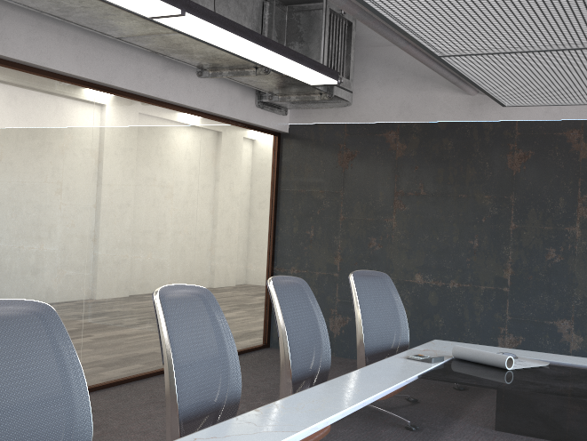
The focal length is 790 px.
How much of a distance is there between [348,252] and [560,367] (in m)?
4.40

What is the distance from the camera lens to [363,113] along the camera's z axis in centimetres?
851

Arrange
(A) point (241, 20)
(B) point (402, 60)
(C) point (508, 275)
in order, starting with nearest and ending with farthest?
(A) point (241, 20) < (C) point (508, 275) < (B) point (402, 60)

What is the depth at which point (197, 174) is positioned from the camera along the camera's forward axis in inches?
295

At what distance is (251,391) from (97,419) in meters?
1.56

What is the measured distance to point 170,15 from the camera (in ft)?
12.9

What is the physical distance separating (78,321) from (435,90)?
14.2 feet

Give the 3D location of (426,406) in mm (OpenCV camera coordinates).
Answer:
(523, 733, 3137)

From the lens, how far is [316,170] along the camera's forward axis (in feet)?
28.7

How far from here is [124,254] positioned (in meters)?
6.55

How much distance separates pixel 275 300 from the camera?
3813mm

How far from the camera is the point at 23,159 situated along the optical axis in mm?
5473

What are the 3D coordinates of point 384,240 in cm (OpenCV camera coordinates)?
(95, 21, 838)

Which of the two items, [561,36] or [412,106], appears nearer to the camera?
[561,36]

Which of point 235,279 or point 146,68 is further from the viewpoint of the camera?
point 235,279

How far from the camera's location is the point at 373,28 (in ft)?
17.9

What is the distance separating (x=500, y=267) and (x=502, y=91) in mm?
3279

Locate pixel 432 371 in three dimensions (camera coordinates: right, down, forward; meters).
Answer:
(0.68, 0.74, 3.92)

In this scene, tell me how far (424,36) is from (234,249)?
4.90 meters

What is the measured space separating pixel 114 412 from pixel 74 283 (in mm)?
1055

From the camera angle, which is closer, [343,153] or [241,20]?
[241,20]

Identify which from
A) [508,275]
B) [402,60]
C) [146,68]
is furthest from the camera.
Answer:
[402,60]

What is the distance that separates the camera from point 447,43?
12.2 feet
